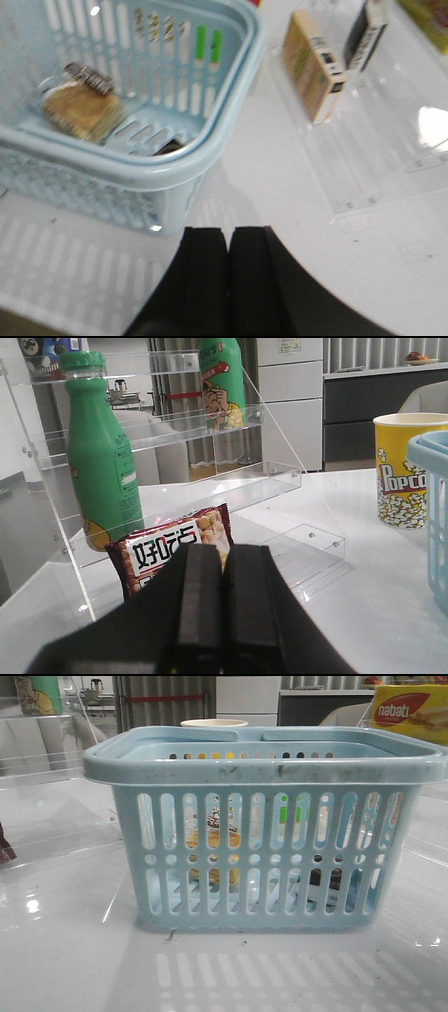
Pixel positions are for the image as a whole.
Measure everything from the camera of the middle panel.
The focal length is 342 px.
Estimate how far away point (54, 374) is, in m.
0.43
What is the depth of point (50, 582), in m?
0.52
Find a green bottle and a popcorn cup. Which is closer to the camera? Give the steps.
Green bottle: pixel (101, 457), depth ≈ 34.5 cm
Popcorn cup: pixel (406, 472), depth ≈ 53.5 cm
Comparison: 34.5 < 53.5
Closer to the camera: green bottle
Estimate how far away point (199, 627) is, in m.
0.08
